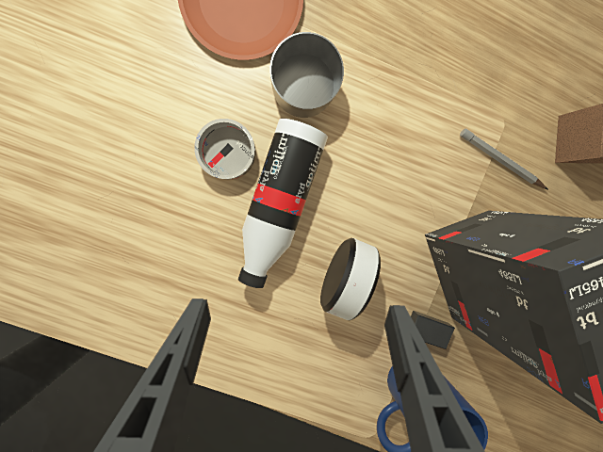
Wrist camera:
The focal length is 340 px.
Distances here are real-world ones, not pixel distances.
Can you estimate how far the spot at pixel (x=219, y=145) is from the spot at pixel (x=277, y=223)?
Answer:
~120 millimeters.
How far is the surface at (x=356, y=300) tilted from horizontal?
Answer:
~16°.
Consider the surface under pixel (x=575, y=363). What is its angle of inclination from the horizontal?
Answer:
~90°.
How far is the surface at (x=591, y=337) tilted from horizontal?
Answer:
~0°.
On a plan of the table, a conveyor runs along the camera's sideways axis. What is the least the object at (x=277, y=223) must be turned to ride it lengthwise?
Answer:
~71°.
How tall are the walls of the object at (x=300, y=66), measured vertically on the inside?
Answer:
~47 millimeters.
